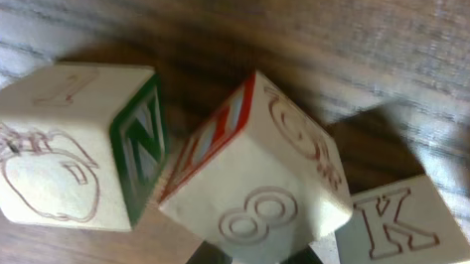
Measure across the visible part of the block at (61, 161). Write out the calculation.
Physical size ≈ 4.0 cm
Opposite edges: (58, 226), (67, 64)
Size in pixels = √((67 − 58)² + (226 − 64)²) = 162 px
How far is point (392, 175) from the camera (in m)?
0.096
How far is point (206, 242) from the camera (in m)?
0.081
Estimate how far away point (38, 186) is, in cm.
6.7
